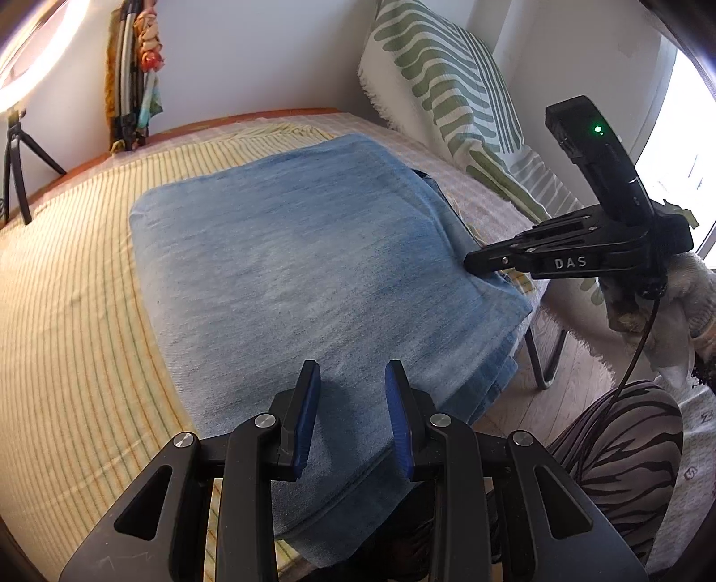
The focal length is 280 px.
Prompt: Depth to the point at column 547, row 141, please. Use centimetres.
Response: 78.6 centimetres or so.

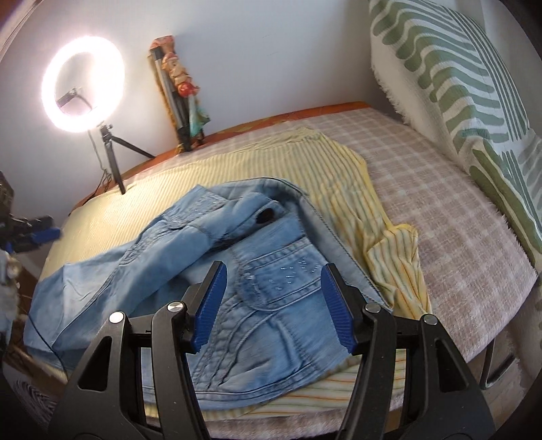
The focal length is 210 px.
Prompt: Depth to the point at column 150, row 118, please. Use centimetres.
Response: 50.5 centimetres or so.

